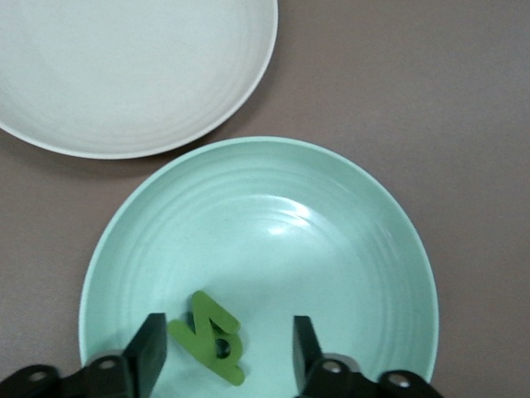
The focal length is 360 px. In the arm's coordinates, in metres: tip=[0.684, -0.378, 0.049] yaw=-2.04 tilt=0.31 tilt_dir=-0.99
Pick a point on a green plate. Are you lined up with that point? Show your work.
Green plate: pixel (270, 223)
Where the gripper would land: (222, 329)
Offset right in the picture ≈ 0.030 m
Offset up in the picture ≈ 0.061 m
Picture right, in the arm's axes = (cos(yaw), sin(yaw)) = (cos(-2.04), sin(-2.04)) = (-0.452, -0.892)
Picture up, in the arm's axes = (-sin(yaw), cos(yaw)) = (0.892, -0.452)
Move = offset right · picture right + offset up · picture up = 0.030 · (-0.452, -0.892) + 0.061 · (0.892, -0.452) = (0.041, -0.054) m
New position = tip + move = (0.684, -0.378) + (0.041, -0.054) = (0.725, -0.432) m
Length of the move = √(0.041² + (-0.054)²) = 0.068 m
Lined up (within 0.02 m)? 0.068 ≥ 0.02, so no
